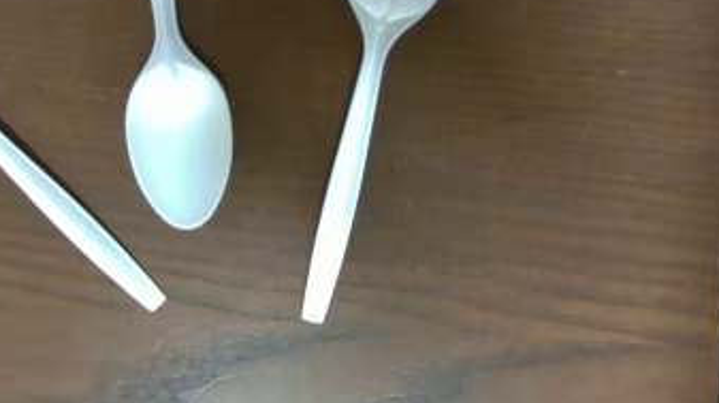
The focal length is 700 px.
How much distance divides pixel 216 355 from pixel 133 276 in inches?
1.67

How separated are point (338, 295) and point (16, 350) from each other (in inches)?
4.82

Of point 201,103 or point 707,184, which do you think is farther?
point 707,184

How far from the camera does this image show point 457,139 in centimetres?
25.8

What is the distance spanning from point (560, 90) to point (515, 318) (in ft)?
0.276

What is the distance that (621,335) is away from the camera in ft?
0.857

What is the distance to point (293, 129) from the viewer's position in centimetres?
25.3

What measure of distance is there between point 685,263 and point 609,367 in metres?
0.047

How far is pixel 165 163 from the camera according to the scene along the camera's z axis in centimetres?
24.3

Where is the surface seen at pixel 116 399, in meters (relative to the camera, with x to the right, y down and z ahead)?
(-0.091, 0.074, 0.247)

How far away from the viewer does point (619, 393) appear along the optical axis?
26.1cm

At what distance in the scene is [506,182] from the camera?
10.19 inches

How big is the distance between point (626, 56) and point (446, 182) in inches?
3.08

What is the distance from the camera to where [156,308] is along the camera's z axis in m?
0.249

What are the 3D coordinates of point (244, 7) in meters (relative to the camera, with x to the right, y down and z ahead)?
(-0.042, -0.070, 0.252)

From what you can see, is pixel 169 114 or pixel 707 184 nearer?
pixel 169 114

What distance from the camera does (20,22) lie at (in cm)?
24.6

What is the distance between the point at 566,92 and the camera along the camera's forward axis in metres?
0.261

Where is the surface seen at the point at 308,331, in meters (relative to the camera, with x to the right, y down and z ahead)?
(-0.019, 0.048, 0.253)
